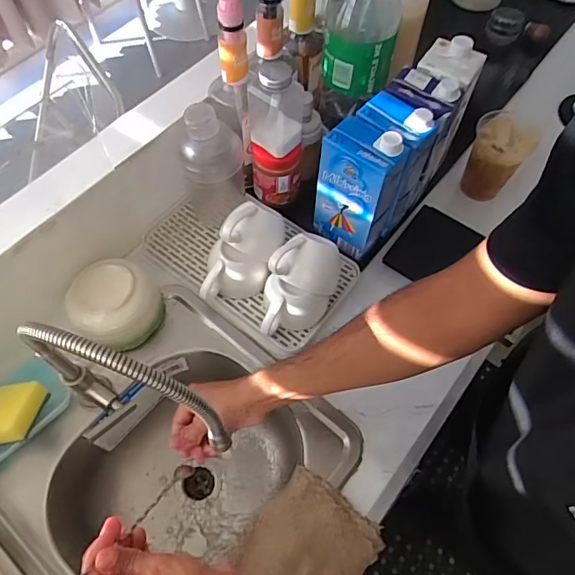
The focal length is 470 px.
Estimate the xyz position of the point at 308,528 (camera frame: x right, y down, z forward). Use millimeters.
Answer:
(25, 280, 548)

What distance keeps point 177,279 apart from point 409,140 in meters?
0.38

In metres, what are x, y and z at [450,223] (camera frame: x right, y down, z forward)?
(0.252, -0.099, 0.729)

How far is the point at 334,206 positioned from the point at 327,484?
363 mm

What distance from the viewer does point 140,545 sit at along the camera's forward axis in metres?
0.40

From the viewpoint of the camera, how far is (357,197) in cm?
61.4

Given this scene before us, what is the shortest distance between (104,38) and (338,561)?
2.19 meters

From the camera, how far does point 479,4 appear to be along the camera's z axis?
1.01 m

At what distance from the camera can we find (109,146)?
59.5 centimetres

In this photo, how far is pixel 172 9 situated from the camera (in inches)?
81.57

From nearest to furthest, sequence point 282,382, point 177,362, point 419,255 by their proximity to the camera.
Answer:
point 282,382
point 177,362
point 419,255

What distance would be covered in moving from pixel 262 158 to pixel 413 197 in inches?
9.52

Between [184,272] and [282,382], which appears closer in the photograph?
[282,382]

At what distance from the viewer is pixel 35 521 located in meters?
0.56

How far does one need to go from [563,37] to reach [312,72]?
0.60 m

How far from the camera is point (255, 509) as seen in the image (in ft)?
2.23

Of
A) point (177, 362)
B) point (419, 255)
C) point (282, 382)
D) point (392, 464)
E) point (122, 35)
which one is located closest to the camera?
point (282, 382)

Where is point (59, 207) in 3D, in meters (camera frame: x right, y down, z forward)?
(-0.277, -0.097, 0.573)

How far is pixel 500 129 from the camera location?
27.59 inches

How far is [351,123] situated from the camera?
58.6 cm

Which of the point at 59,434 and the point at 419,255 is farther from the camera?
the point at 419,255

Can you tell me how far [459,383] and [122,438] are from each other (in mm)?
485

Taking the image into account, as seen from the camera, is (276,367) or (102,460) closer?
(276,367)
